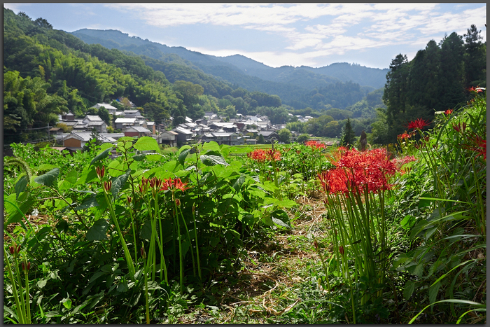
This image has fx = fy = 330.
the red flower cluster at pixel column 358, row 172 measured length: 1.0 feet
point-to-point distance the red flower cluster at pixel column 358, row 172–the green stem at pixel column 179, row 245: 2.6 feet
